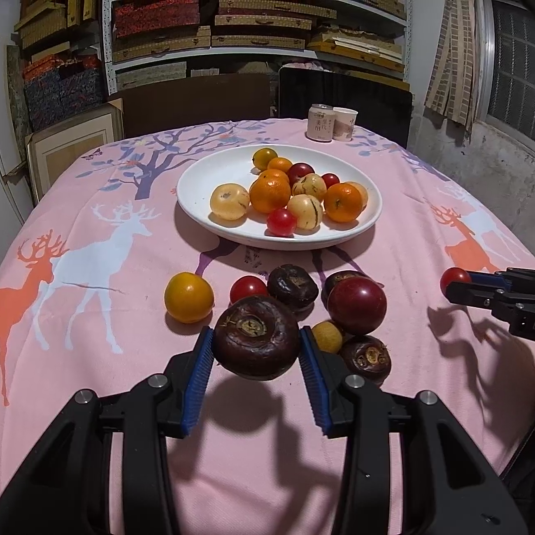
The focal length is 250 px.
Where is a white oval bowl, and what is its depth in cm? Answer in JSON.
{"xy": [201, 185], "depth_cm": 32.4}
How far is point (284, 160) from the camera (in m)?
0.330
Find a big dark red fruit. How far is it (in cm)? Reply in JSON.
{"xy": [356, 304], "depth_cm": 15.1}
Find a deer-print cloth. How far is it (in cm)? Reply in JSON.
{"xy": [73, 267], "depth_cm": 22.7}
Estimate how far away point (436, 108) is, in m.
1.046
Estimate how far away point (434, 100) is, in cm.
102.8
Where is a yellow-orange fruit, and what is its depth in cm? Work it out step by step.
Position in the image: (188, 297)
Edge pixels: (189, 272), (189, 324)
Apparent size = 324 - 272 = 52 px
Actual size: about 3.8 cm
Depth = focal length * actual size / apparent size = 250 * 3.8 / 52 = 18.3 cm
